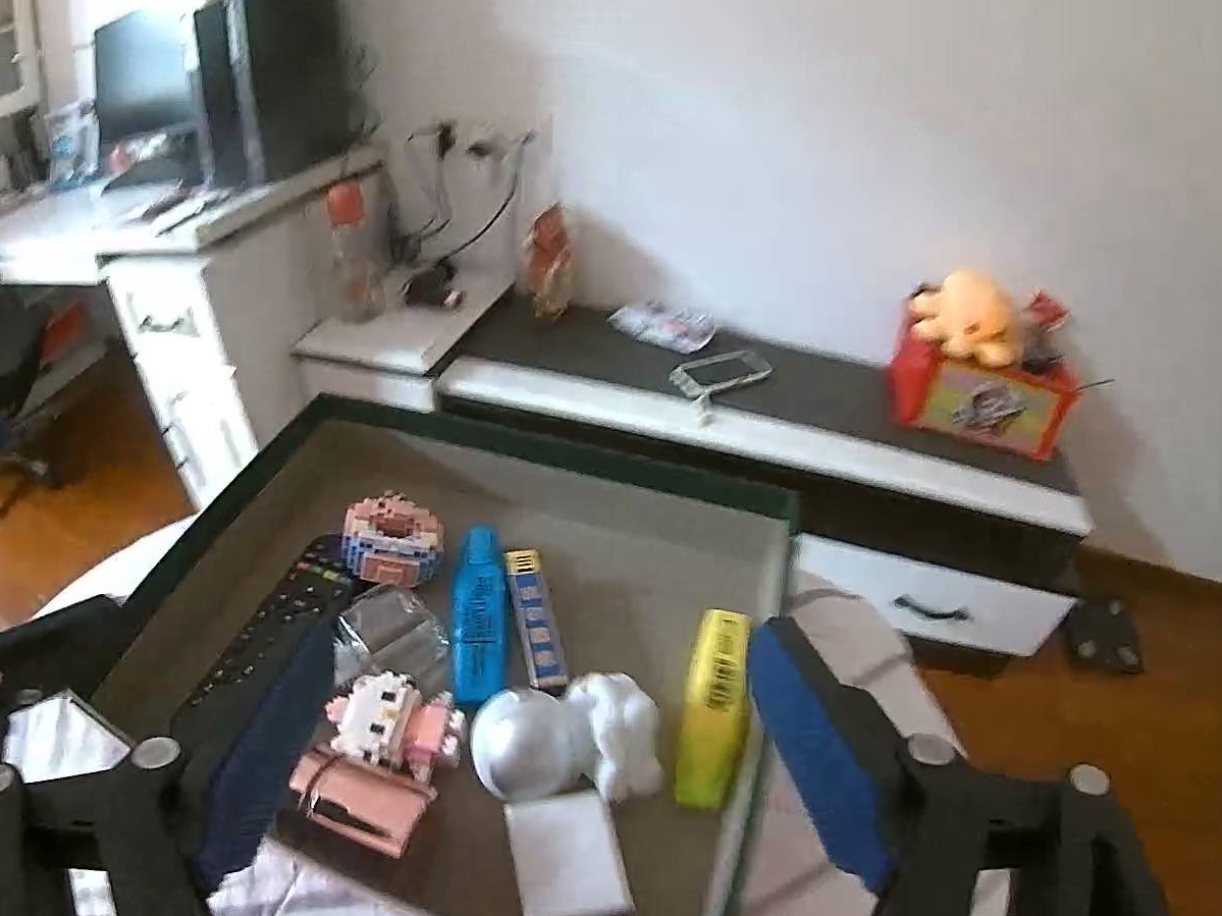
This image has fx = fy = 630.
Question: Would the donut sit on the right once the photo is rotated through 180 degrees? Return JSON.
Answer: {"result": "yes"}

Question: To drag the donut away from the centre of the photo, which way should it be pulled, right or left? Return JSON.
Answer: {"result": "left"}

